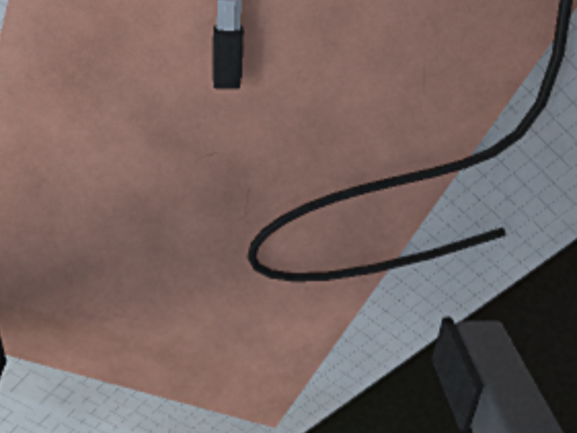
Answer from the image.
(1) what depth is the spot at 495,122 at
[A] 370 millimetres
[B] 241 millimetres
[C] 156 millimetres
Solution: [A] 370 millimetres
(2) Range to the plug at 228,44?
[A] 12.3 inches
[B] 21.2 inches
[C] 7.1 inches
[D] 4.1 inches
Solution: [A] 12.3 inches
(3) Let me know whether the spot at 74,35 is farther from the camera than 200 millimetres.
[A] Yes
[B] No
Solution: [A] Yes
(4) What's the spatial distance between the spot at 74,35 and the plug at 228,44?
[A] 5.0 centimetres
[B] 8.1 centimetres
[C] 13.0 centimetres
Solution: [B] 8.1 centimetres
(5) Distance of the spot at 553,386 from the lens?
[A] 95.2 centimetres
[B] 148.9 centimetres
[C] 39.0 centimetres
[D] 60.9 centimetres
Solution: [D] 60.9 centimetres
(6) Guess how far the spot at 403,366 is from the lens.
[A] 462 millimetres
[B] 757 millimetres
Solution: [B] 757 millimetres
